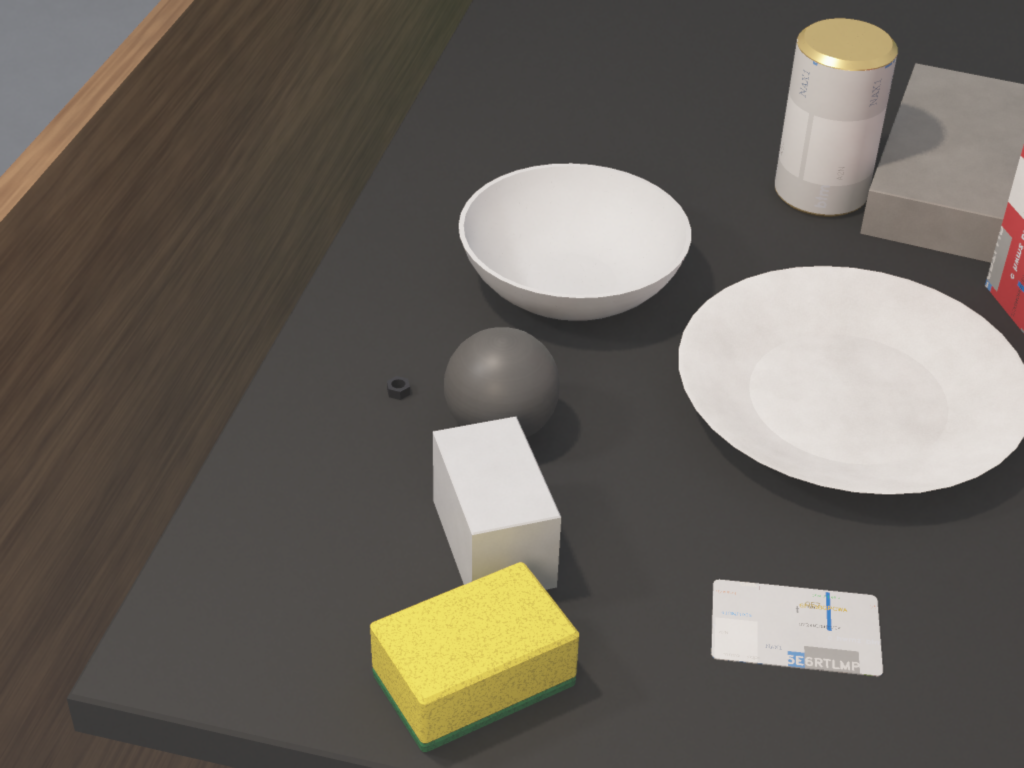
- Is it the spot at pixel (924, 482) or the spot at pixel (813, 75) that's farther from the camera? Answer in a sentence.
- I'd go with the spot at pixel (813, 75).
- Please report the distance between the lens and the card at (796, 628). Report lengths in cm. Tell me briefly.
- Roughly 81.5 cm.
- What's the range from the camera to the bowl at (574, 239)? Report lengths in cm. Tell me briefly.
- 106.3 cm, roughly.
- How much more distant than the nut at (398, 387) is the spot at pixel (446, 85)? Report lengths in cm. Tell me briefly.
- Roughly 27.3 cm.
- Checking: how far is the spot at pixel (409, 276) from my camera right now? Report lengths in cm. Answer in a sentence.
- It's roughly 103.8 cm from the lens.
